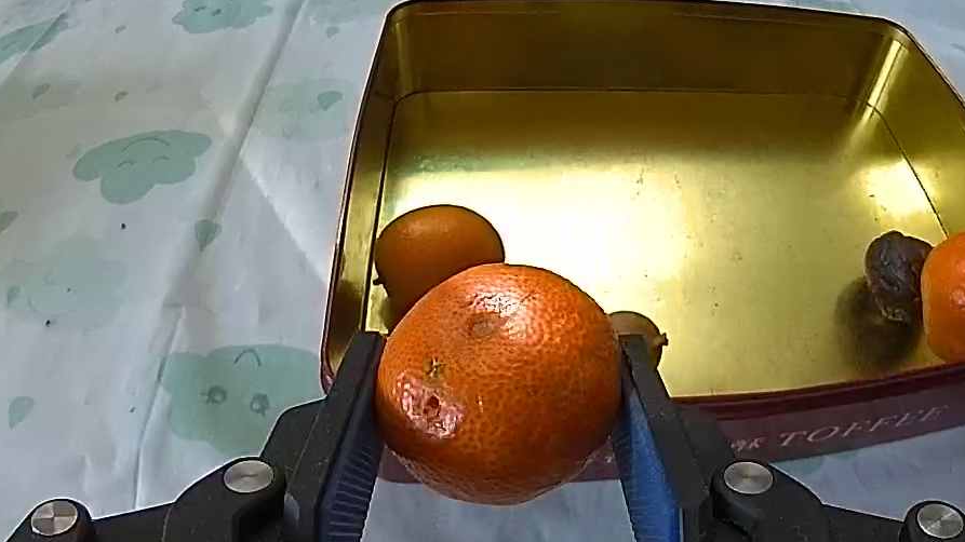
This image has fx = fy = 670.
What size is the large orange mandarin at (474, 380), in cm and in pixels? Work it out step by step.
True size ~ 3.9 cm
Edge pixels: (378, 369), (621, 399)
Apparent size = sqrt((621 - 378)**2 + (399 - 369)**2) = 245 px
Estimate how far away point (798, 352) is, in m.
0.20
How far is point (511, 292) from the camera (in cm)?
10.4
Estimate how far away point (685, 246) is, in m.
0.24
